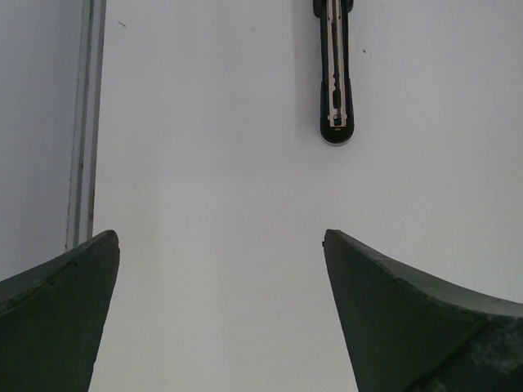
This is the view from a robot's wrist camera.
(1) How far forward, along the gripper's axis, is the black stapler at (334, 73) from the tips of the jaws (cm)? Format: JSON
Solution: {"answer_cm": 19.6}
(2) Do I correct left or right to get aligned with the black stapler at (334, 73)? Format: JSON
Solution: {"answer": "right"}
